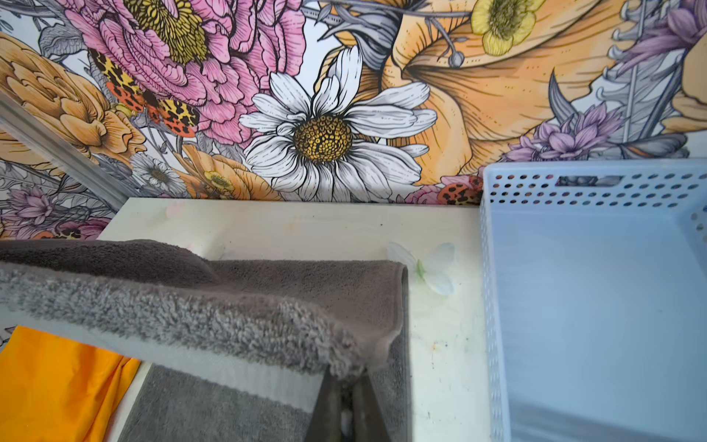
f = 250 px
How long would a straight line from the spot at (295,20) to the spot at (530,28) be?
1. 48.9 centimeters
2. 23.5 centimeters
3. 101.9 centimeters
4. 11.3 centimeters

2

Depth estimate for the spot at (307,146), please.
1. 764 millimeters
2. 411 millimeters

2

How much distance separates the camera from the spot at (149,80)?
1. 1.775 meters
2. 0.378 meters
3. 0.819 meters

2

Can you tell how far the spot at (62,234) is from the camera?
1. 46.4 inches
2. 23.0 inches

2

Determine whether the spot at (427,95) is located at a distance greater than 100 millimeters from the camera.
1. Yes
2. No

1

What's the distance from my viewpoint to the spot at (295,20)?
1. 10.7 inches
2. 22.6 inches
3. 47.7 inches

1

